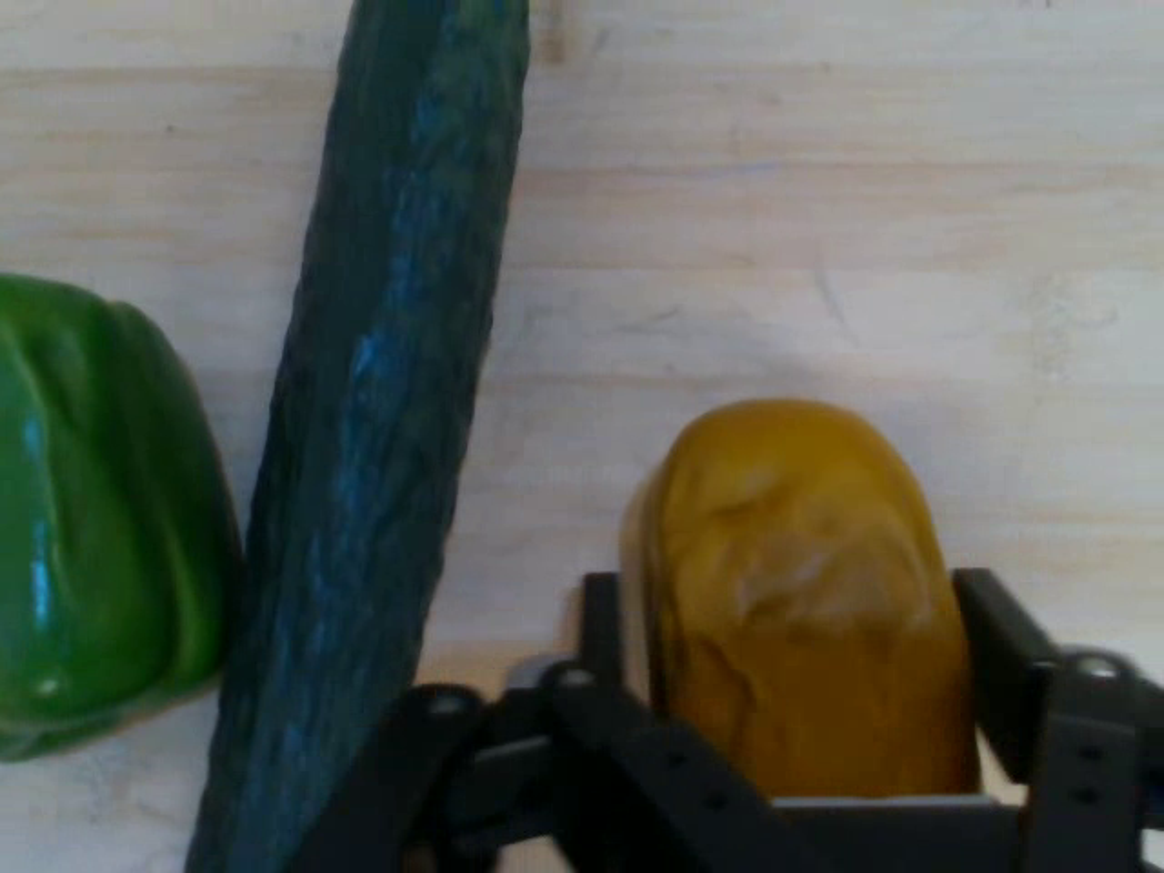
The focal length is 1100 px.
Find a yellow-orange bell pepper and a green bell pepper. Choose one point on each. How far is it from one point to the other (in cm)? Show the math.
Yellow-orange bell pepper: at (801, 582), depth ≈ 17.3 cm
Green bell pepper: at (91, 546), depth ≈ 18.7 cm
Gap across the image ≈ 11.7 cm
Depth gap = 18.7 - 17.3 = 1.4 cm
Distance = √(gap across the image² + depth gap²) = √(11.7² + 1.4²) = 11.8 cm
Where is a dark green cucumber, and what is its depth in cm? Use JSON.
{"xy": [384, 455], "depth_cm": 20.3}
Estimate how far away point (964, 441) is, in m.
0.233
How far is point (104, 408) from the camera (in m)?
0.196
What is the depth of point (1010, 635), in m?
0.158
